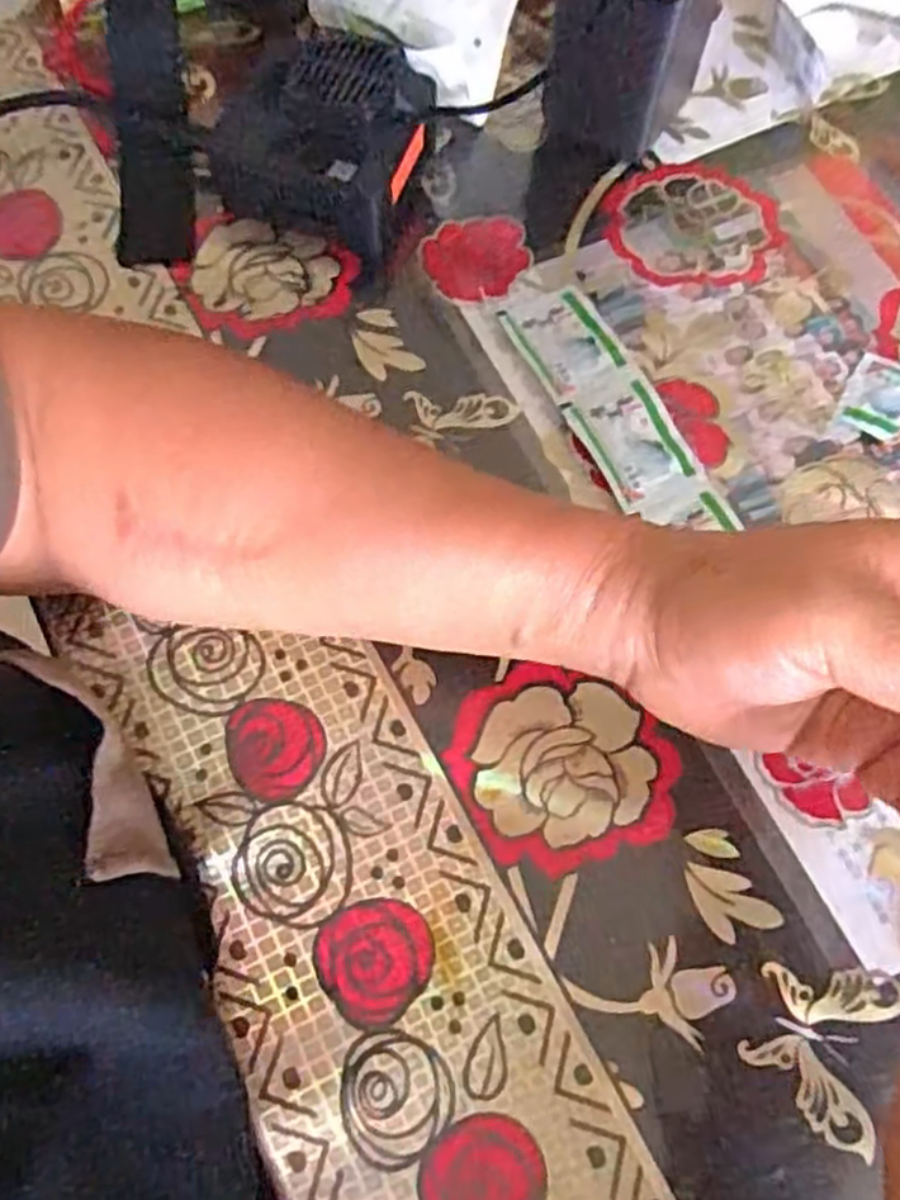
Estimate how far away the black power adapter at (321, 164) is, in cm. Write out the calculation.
Endpoints: (364, 36), (283, 230)
True span ≈ 8.9 cm
Apparent span = √((364 - 283)² + (230 - 36)²) = 210 px
Focal length ≈ 900 px
Distance = focal length × true span / apparent span = 900 × 8.9 / 210 = 38.1 cm
